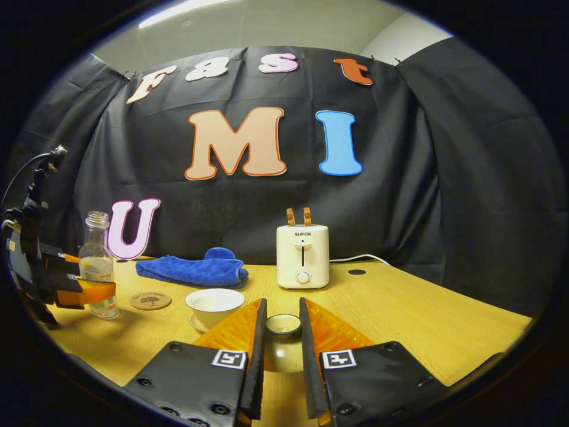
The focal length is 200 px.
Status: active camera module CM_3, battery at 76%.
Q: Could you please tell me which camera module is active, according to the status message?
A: The active camera module is CM_3.
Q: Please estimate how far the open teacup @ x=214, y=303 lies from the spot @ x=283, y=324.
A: approximately 7.3 inches
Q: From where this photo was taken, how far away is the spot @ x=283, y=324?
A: approximately 4.3 inches
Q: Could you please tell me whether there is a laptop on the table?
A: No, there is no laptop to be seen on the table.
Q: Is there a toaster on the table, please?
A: Yes, there is.
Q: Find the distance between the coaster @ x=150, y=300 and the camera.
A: approximately 11.1 inches
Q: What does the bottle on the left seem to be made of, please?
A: It seems to be made of clear glass or clear plastic.
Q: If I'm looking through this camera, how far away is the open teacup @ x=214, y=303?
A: approximately 9.6 inches
